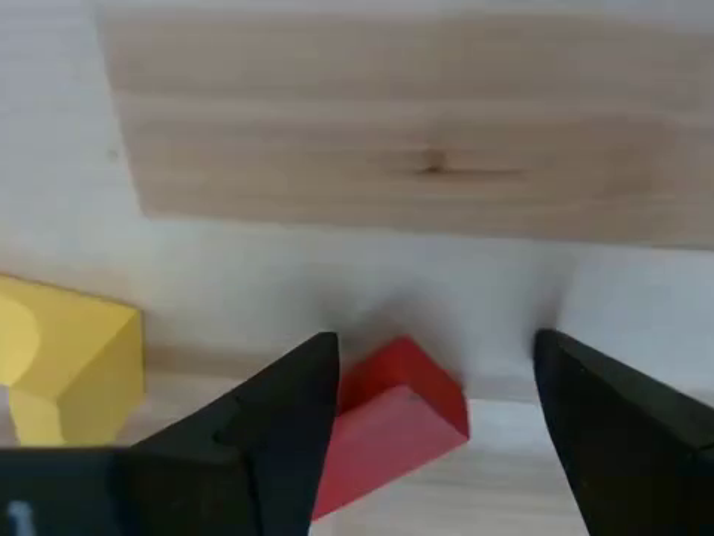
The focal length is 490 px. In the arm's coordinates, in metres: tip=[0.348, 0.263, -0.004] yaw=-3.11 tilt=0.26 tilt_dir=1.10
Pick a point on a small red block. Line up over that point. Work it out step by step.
Small red block: at (393, 414)
Going straight down, the gripper lands at: (442, 353)
Gap right in the image ≈ -0.009 m
Gap up in the image ≈ -0.007 m
Image right, in the arm's axes = (cos(yaw), sin(yaw)) = (cos(-3.11), sin(-3.11)) = (-1.000, -0.032)
Image up, in the arm's axes = (-sin(yaw), cos(yaw)) = (0.032, -1.000)
Move = gap right × image right + gap up × image up = -0.009 × (-1.000, -0.032) + (-0.007) × (0.032, -1.000) = (0.009, 0.007) m
New position = tip + move = (0.348, 0.263) + (0.009, 0.007) = (0.357, 0.270) m
Length of the move = √(0.009² + 0.007²) = 0.011 m
Lined up already (within 0.02 m)? 0.011 < 0.02, so yes
